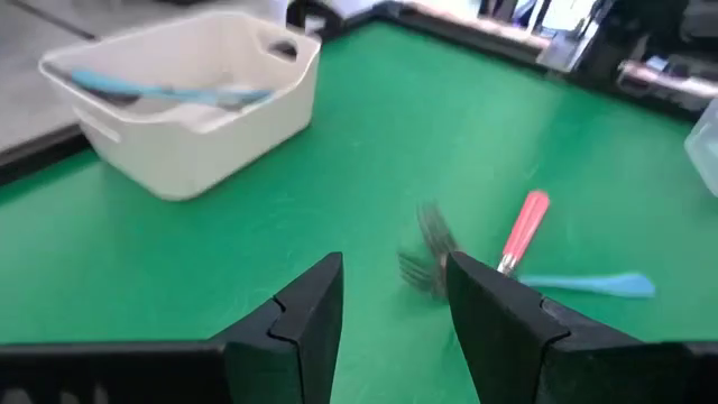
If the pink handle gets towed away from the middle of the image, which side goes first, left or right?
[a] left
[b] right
b
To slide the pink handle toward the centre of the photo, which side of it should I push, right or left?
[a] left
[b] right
b
